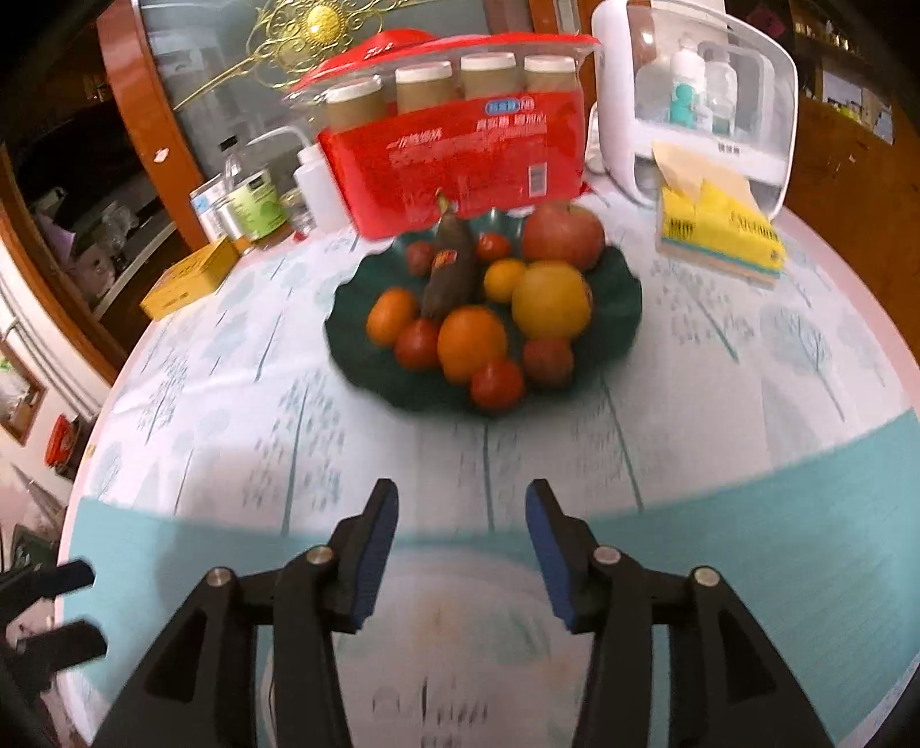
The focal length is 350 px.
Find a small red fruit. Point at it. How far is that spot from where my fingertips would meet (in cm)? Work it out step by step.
Where the fingertips would meet: at (463, 492), depth ≈ 12.9 cm
Small red fruit: at (496, 388), depth ≈ 18.4 cm
Ahead = object depth - fingertip depth = 18.4 - 12.9 = 5.5 cm
Right of the fingertips ≈ 1.8 cm
Down from the fingertips ≈ -4.1 cm
Distance = √(ahead² + right² + down²) = √(5.5² + 1.8² + (-4.1)²) = 7.1 cm
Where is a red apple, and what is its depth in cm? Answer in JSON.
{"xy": [560, 229], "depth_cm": 23.1}
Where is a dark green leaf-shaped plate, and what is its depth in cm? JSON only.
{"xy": [368, 367], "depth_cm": 23.4}
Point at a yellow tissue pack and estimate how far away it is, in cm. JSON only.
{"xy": [713, 229], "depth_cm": 23.2}
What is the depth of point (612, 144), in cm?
32.2
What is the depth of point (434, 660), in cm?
13.6
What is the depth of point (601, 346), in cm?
21.1
